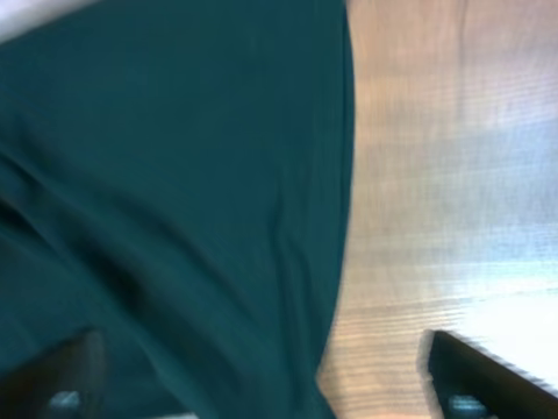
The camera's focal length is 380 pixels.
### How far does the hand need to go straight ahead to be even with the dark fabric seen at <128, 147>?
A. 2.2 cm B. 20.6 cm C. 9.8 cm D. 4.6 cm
B

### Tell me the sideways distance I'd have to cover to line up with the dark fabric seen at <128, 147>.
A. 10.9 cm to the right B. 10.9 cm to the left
B

